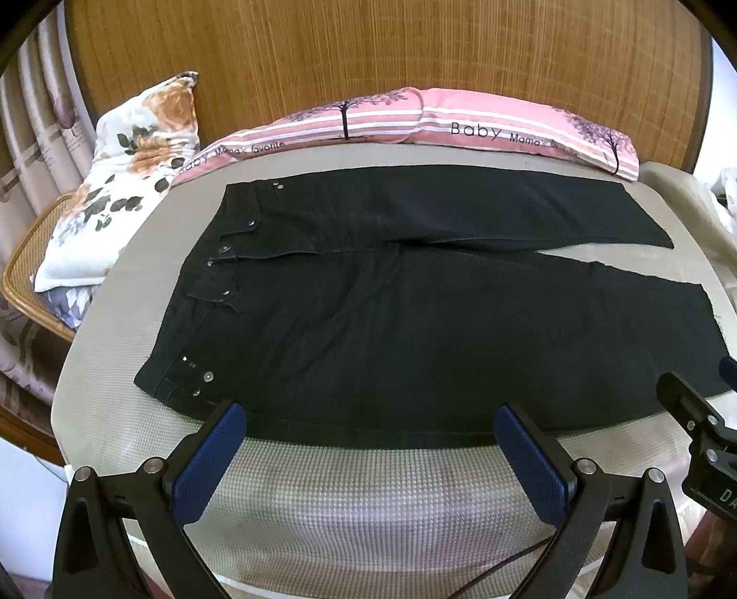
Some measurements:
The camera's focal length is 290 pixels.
Tell me how far it is between the surface at (336,500) and the surface at (276,413).
=> 8.1 centimeters
Of the surface at (276,413) and the surface at (336,500), which sits deeper in the scene?
=> the surface at (276,413)
Length of the straight line joining the surface at (395,154) and the surface at (396,191)?
=> 14.1 centimeters
The surface at (547,453) to the surface at (309,152), how far?
=> 56.7 centimeters
which of the surface at (395,154) and the surface at (396,191) does the camera see from farther away
=> the surface at (395,154)
the depth at the surface at (218,113)?
=> 59.7 centimeters
